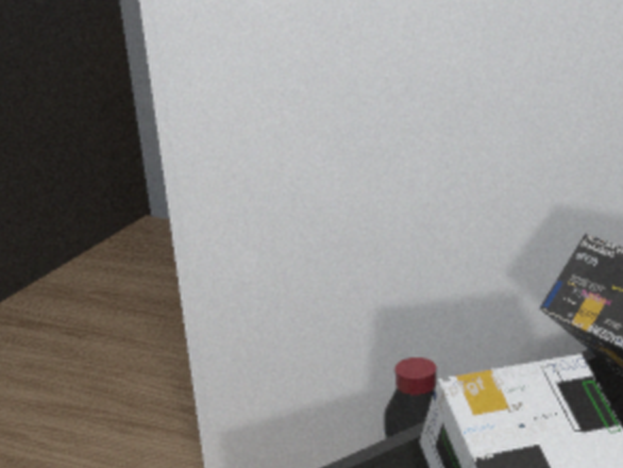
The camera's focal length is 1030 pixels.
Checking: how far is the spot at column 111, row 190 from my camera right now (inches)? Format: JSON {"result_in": 53.1}
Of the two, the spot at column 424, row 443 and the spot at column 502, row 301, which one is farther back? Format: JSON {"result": "spot at column 502, row 301"}
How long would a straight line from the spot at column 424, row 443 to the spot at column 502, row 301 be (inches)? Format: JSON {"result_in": 9.0}
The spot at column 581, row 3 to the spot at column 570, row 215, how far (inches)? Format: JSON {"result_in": 6.4}
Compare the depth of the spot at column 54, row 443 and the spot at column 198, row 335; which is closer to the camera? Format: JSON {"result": "spot at column 198, row 335"}
